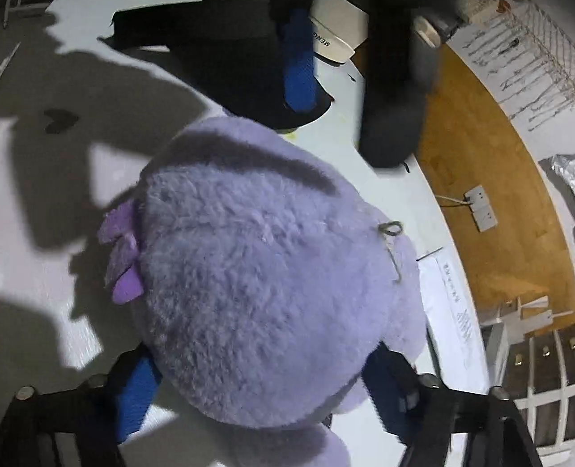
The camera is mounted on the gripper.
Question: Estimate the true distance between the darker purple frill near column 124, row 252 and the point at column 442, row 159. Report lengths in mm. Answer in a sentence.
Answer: The Euclidean distance from the darker purple frill near column 124, row 252 to the point at column 442, row 159 measures 1193 millimetres.

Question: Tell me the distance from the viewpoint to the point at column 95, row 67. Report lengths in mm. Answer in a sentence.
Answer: The distance from the camera to the point at column 95, row 67 is 160 millimetres.

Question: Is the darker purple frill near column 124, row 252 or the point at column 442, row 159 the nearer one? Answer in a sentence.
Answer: Of the darker purple frill near column 124, row 252 and the point at column 442, row 159, nearest the camera position is the darker purple frill near column 124, row 252.

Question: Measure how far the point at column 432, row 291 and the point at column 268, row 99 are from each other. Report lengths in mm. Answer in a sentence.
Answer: The estimated distance from the point at column 268, row 99 to the point at column 432, row 291 is 295 millimetres.

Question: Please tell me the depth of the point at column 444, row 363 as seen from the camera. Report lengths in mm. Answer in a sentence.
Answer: As far as I can tell, the point at column 444, row 363 is 278 millimetres from the camera.

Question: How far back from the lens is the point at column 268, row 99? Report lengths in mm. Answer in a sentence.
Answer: The depth of the point at column 268, row 99 is 238 millimetres.

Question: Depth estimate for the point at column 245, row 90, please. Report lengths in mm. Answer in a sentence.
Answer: The z-distance from the camera to the point at column 245, row 90 is 227 millimetres.

